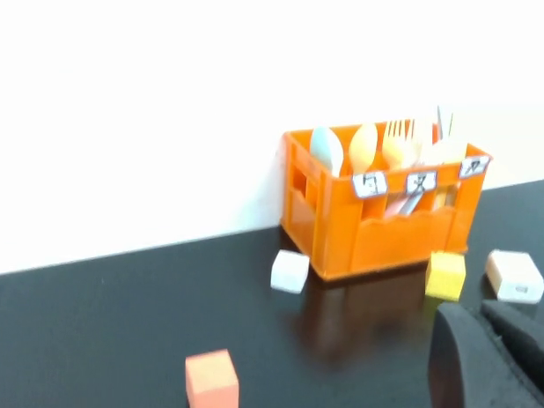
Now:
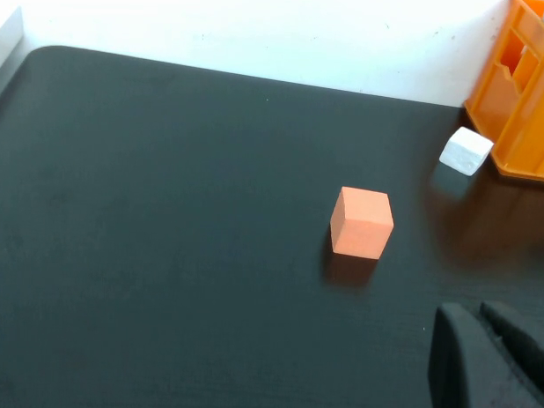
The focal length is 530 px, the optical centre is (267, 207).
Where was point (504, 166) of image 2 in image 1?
[324, 273]
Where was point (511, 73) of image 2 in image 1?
[304, 197]
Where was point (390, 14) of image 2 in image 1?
[191, 173]
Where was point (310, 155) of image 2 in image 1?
[155, 325]
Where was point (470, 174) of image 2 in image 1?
[299, 291]
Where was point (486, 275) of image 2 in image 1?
[331, 389]
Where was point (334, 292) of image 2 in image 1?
out of view
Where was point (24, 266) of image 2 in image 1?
out of view
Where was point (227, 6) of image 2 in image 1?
[40, 208]
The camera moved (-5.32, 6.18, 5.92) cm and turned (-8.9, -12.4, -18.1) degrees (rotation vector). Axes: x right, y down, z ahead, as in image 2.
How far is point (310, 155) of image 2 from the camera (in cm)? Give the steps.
Same point in image 1: (155, 325)
Lens distortion: small
Corrected for the turn = (155, 325) rotated by (8.9, 12.4, 18.1) degrees = (254, 219)
Shift in y = 219 − 155 = 64 px
Pixels from centre = 219 − 207 = 12 px
Depth = (focal length × move down − pixels from centre × move ahead) / shift = (530 × 6.18 − 12 × 5.92) / 64 = (3275.4 − 71.04) / 64 = 3204.36 / 64 = 50.1 cm
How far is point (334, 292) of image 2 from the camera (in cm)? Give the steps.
Same point in image 1: out of view, so can't triangulate
Depth ≈ 37.6 cm
